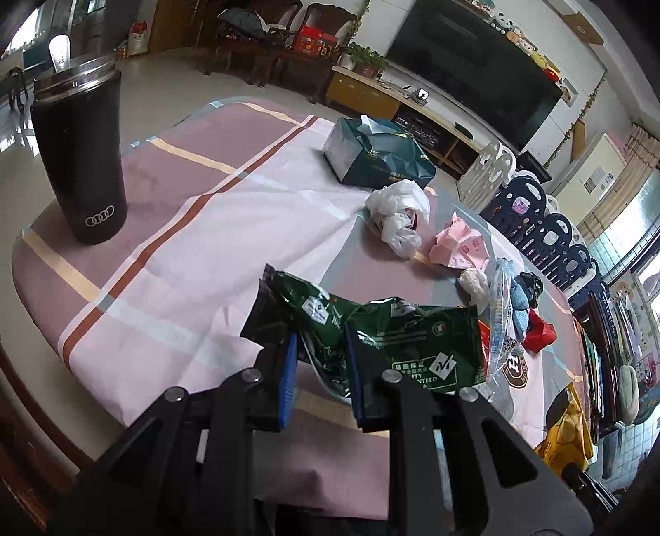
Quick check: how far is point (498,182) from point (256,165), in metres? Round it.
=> 1.58 metres
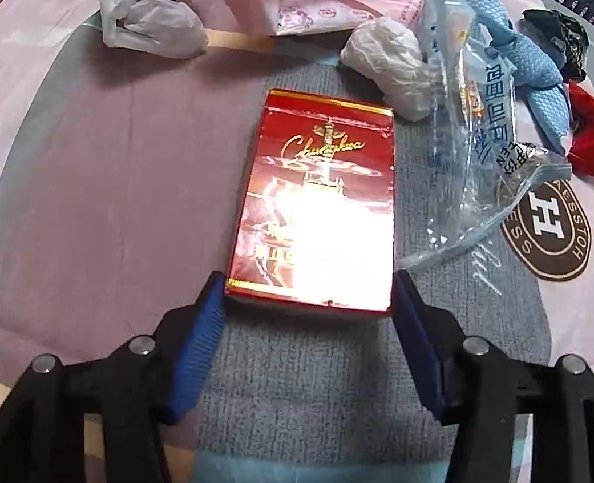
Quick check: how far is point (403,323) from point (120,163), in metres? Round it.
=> 0.13 metres
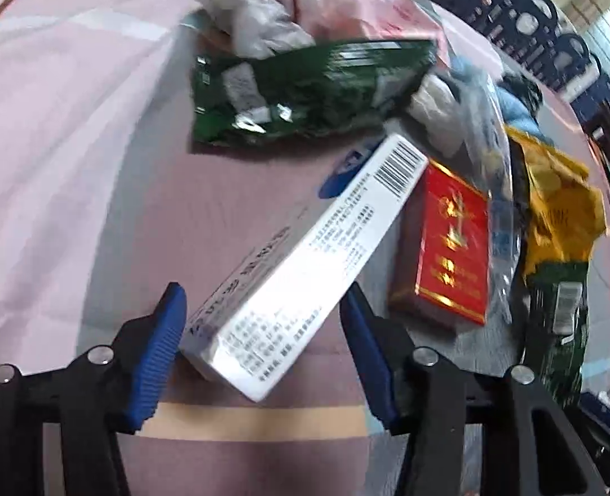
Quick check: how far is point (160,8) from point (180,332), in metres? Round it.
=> 0.20 metres
